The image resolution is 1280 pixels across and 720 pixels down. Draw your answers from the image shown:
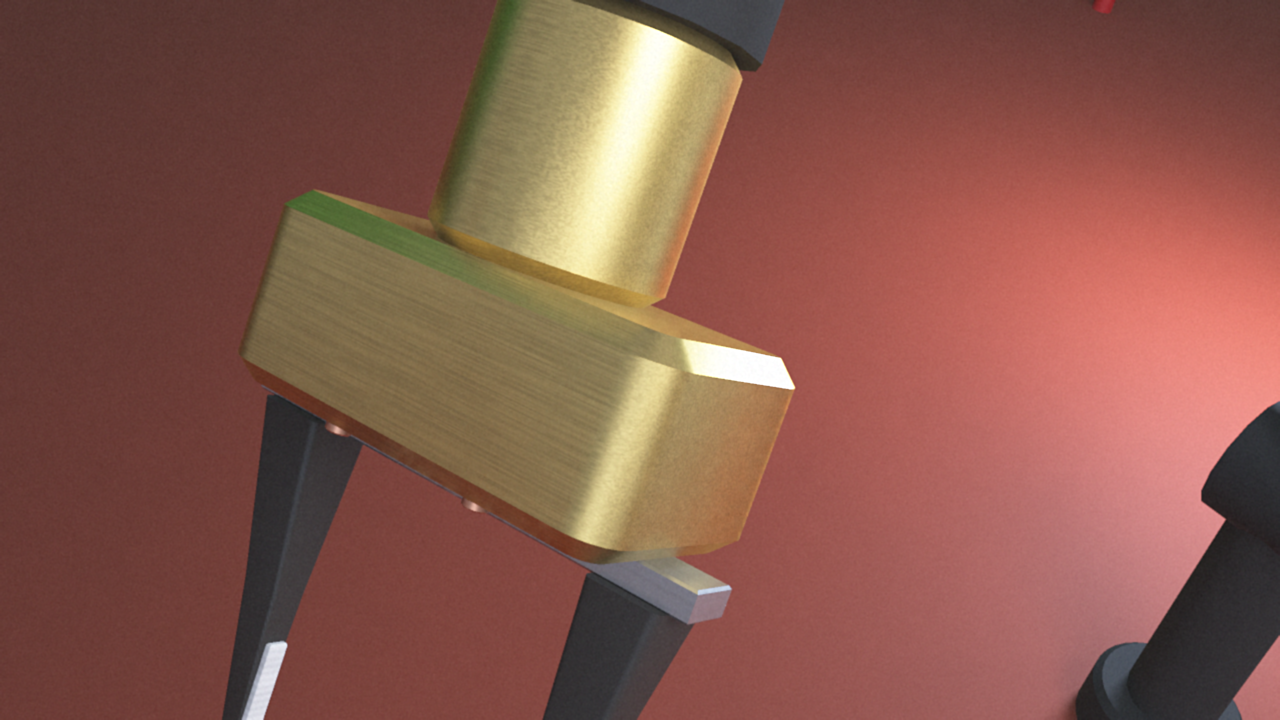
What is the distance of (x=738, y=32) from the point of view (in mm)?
199

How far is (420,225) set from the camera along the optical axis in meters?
0.229

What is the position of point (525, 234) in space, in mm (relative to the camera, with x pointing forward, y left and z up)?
(197, 19, 20)

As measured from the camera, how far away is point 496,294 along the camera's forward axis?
0.193 m

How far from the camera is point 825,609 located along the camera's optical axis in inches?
29.55

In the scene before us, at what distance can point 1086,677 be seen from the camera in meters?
0.740

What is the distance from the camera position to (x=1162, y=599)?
804 mm

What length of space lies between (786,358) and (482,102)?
763 millimetres

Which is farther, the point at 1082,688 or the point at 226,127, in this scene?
the point at 226,127

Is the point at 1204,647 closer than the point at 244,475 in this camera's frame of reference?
Yes

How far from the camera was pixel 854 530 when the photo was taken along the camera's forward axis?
810mm

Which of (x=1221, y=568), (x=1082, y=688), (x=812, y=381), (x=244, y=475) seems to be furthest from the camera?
(x=812, y=381)

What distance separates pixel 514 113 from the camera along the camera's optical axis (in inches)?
7.79

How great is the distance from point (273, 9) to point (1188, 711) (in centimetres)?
110.7

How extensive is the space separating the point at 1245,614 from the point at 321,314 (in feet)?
1.826

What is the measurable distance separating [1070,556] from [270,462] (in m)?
0.695

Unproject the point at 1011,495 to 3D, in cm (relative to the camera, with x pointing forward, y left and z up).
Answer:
(86.4, -26.4, -9.6)

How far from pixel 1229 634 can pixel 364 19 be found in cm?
105.8

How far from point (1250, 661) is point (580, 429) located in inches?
22.72

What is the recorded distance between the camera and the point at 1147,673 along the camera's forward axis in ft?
2.207

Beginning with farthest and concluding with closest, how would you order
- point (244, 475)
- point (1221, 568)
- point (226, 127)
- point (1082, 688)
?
point (226, 127) → point (244, 475) → point (1082, 688) → point (1221, 568)

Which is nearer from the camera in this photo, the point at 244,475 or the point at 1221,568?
the point at 1221,568

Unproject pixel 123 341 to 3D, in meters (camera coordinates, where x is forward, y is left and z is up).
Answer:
(0.845, 0.359, 0.013)
